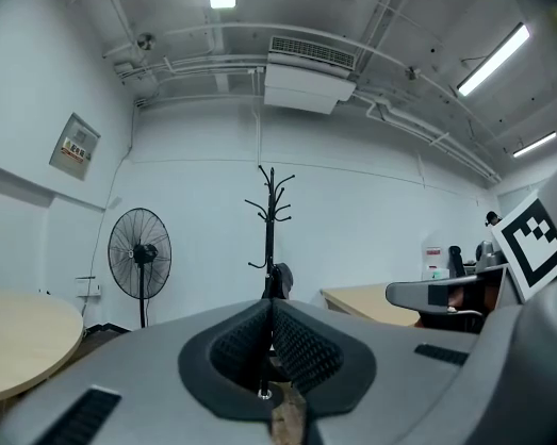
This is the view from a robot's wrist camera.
**Question:** In this picture, how far from the camera is the surface at (357, 106) (meters)? A rough figure will do. Leave out the unit.
**Answer:** 2.3

**Question:** Between the surface at (287, 164) and the surface at (354, 134), what's closest to the camera?
**Answer:** surface at (287, 164)

**Question:** I'm checking: the surface at (362, 250) further than 0.8m from the camera? Write 1 for yes and 0 for no.
**Answer:** 1

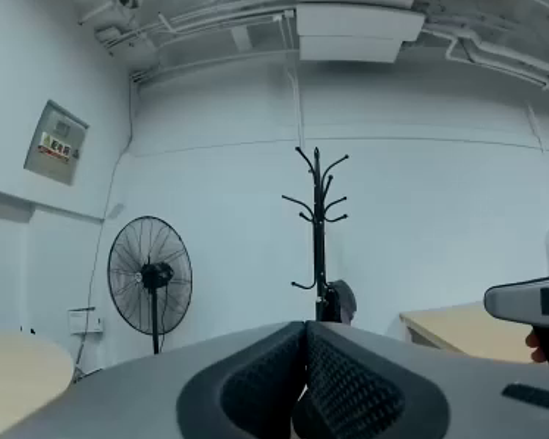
**Question:** In this picture, how far from the camera is the surface at (479, 204) (meters)? A rough figure will do. Leave out the unit.
**Answer:** 1.5

**Question:** Between the surface at (489, 84) and the surface at (122, 275), what's closest to the camera?
**Answer:** surface at (122, 275)

**Question:** I'm checking: the surface at (212, 229) further than 1m from the camera? Write 1 for yes and 0 for no.
**Answer:** 1

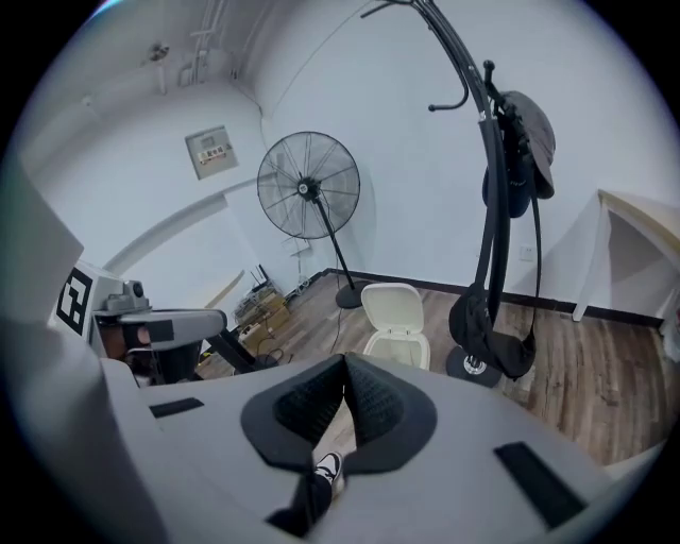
**Question:** In this picture, how far from the camera is the surface at (408, 227) (meters)? A rough figure will do. Leave out the unit.
**Answer:** 1.2

**Question:** Between the surface at (240, 248) and the surface at (391, 190), what's closest to the camera?
**Answer:** surface at (391, 190)

**Question:** I'm checking: the surface at (210, 278) further than 2.9m from the camera? Write 1 for yes and 0 for no.
**Answer:** 0

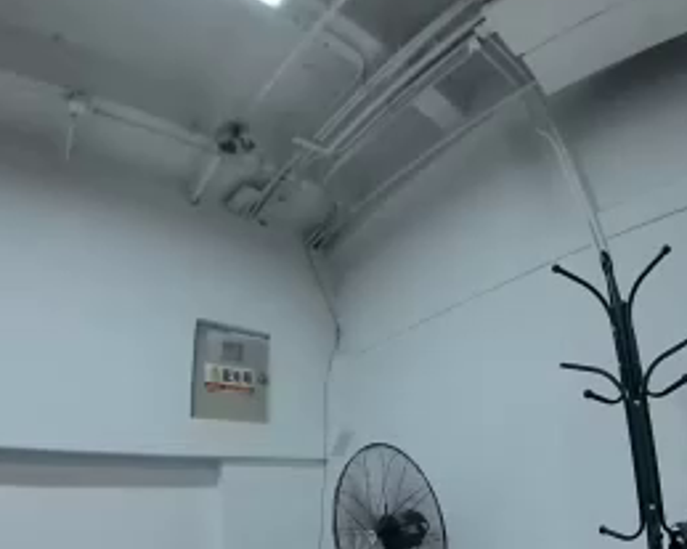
**Question:** In this picture, how far from the camera is the surface at (301, 123) (meters)? A rough figure will do. Leave out the unit.
**Answer:** 2.8

**Question:** Between the surface at (425, 104) and the surface at (518, 189), what's closest to the camera?
**Answer:** surface at (518, 189)

**Question:** I'm checking: the surface at (446, 110) further than 3m from the camera? Write 1 for yes and 0 for no.
**Answer:** 0

